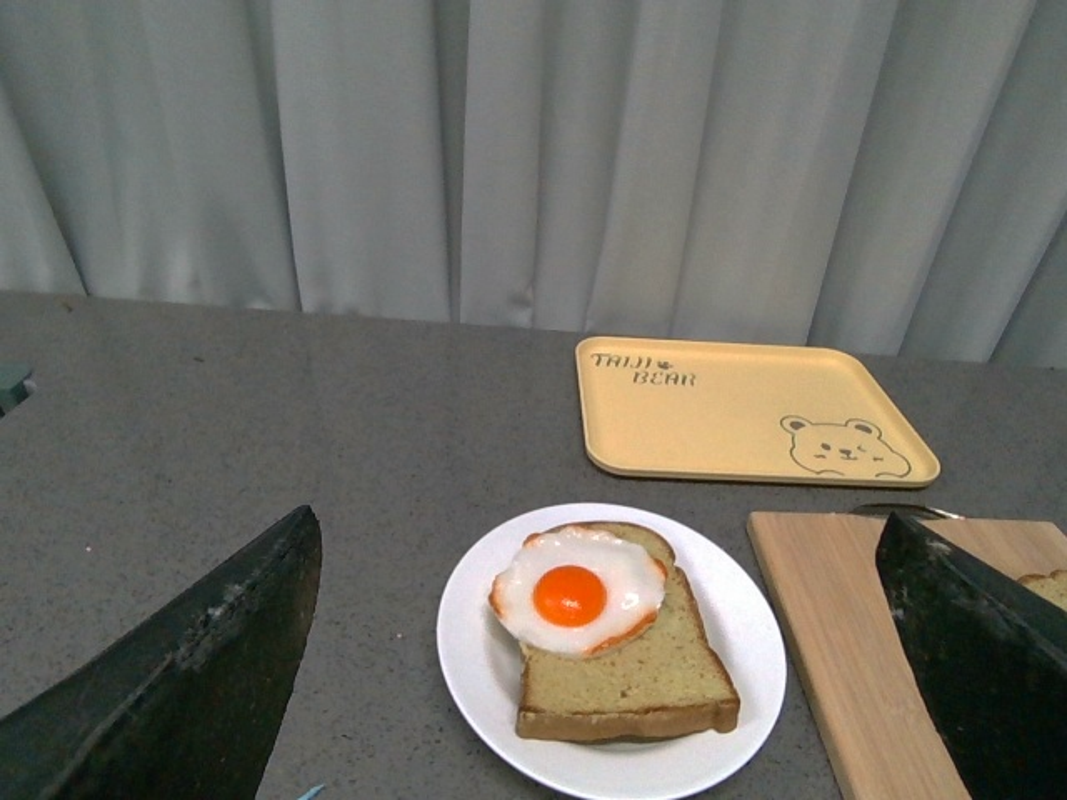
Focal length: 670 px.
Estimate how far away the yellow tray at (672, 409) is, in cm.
64.1
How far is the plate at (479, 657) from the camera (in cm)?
37.9
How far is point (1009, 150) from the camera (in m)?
0.66
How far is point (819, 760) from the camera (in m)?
0.35
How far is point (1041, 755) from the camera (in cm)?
7.1
